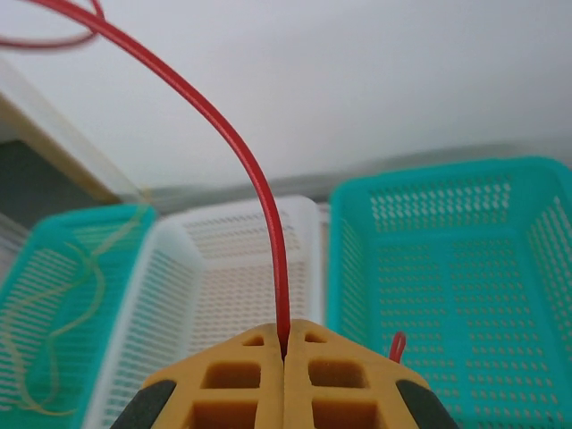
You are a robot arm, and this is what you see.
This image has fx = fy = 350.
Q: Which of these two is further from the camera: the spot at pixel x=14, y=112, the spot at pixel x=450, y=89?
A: The spot at pixel x=14, y=112.
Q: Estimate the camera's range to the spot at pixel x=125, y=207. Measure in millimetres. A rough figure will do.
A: 578 mm.
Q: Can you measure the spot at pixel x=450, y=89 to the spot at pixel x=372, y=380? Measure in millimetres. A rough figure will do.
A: 454 mm.
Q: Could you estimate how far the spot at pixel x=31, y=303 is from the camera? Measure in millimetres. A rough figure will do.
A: 591 mm.
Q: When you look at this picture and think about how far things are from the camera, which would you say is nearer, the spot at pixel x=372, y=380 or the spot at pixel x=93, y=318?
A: The spot at pixel x=372, y=380.
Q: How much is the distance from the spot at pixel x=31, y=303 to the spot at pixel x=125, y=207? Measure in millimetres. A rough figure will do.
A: 232 mm.
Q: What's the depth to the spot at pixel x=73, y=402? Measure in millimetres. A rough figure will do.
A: 518 mm.
